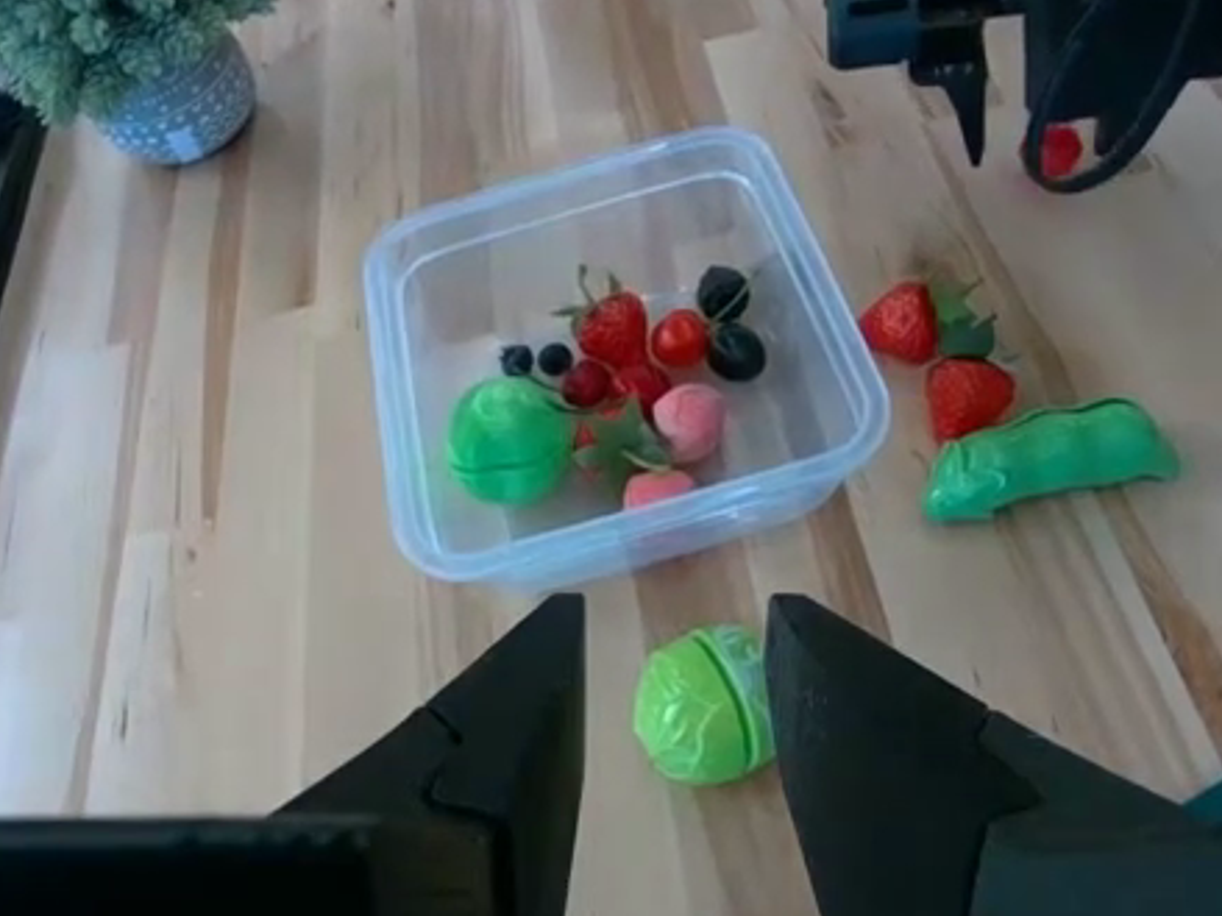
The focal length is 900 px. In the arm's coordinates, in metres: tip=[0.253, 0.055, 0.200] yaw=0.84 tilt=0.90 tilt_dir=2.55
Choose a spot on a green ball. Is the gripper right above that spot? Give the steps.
Green ball: pixel (700, 694)
Spot straight below the gripper: (767, 884)
Error right in the picture ≈ -0.015 m
Error up in the picture ≈ 0.053 m
Picture right, in the arm's axes = (cos(yaw), sin(yaw)) = (cos(0.84), sin(0.84)) = (0.667, 0.745)
Picture up, in the arm's axes = (-sin(yaw), cos(yaw)) = (-0.745, 0.667)
Move = error right × picture right + error up × picture up = -0.015 × (0.667, 0.745) + 0.053 × (-0.745, 0.667) = (-0.049, 0.024) m
New position = tip + move = (0.253, 0.055) + (-0.049, 0.024) = (0.204, 0.079) m
Length of the move = √((-0.049)² + 0.024²) = 0.055 m
Lined up (within 0.02 m)? 0.055 ≥ 0.02, so no
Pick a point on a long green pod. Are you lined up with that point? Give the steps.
Long green pod: pixel (1089, 446)
Spot straight below the gripper: (767, 884)
Error right in the picture ≈ 0.129 m
Error up in the picture ≈ 0.139 m
Picture right, in the arm's axes = (cos(yaw), sin(yaw)) = (cos(0.84), sin(0.84)) = (0.667, 0.745)
Picture up, in the arm's axes = (-sin(yaw), cos(yaw)) = (-0.745, 0.667)
Move = error right × picture right + error up × picture up = 0.129 × (0.667, 0.745) + 0.139 × (-0.745, 0.667) = (-0.018, 0.189) m
New position = tip + move = (0.253, 0.055) + (-0.018, 0.189) = (0.235, 0.244) m
Length of the move = √((-0.018)² + 0.189²) = 0.190 m
Lined up (within 0.02 m)? 0.190 ≥ 0.02, so no
